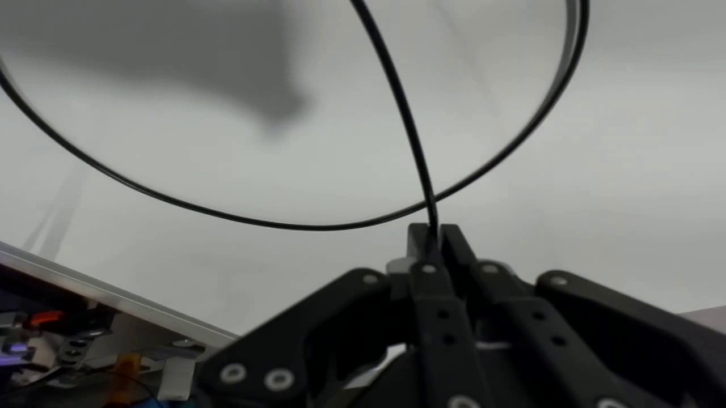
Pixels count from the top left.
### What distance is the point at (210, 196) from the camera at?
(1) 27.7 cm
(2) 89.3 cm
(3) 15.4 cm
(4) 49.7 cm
(1) 27.7 cm

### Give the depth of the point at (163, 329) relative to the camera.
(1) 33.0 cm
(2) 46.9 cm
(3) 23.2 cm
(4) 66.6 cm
(2) 46.9 cm

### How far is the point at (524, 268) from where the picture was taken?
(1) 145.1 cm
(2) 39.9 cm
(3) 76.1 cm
(2) 39.9 cm

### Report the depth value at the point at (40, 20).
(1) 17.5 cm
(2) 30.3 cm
(1) 17.5 cm

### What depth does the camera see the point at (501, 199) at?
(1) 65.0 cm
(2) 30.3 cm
(2) 30.3 cm

